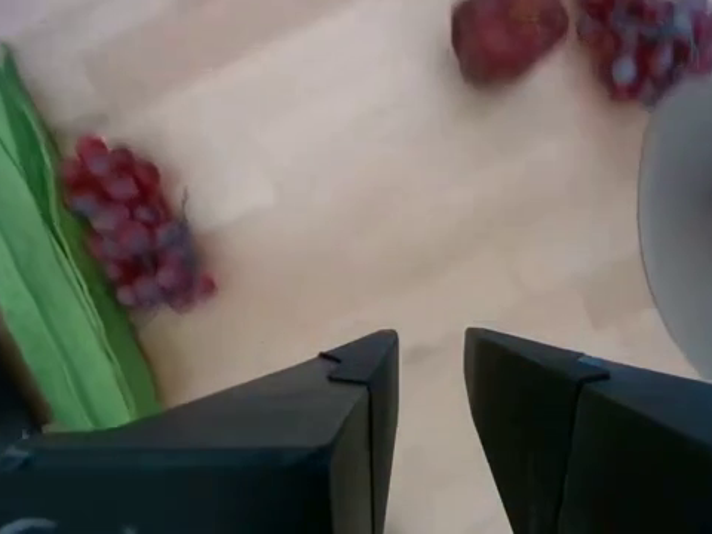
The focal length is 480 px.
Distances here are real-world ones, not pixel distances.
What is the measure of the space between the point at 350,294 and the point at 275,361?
7.2 centimetres

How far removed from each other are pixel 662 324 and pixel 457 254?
0.161 metres

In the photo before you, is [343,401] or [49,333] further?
[49,333]

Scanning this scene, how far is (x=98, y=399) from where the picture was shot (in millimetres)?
300

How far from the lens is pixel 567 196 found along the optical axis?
1.072ft

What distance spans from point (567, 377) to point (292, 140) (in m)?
0.290

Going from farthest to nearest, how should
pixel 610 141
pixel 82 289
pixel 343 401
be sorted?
pixel 610 141, pixel 82 289, pixel 343 401

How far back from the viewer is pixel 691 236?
326 millimetres

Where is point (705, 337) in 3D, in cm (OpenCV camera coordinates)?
(25.7, 5.2, 33.6)

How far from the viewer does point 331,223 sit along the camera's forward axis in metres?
0.330

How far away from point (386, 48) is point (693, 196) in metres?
0.237

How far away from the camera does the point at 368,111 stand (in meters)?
0.322

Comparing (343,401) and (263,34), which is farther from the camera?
(263,34)

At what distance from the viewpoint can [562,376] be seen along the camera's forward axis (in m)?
0.062

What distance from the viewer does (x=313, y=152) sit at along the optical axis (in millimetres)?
325

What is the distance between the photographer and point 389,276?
334mm

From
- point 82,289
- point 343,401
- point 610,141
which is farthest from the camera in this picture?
point 610,141

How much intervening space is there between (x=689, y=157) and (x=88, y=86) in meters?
0.408

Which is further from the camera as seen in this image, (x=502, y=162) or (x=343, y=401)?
(x=502, y=162)

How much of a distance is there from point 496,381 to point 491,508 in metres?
0.325

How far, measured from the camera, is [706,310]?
0.333 meters

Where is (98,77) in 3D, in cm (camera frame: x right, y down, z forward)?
(-16.7, -12.3, 32.1)

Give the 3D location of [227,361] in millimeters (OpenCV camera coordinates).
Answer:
(-90, 66, 342)
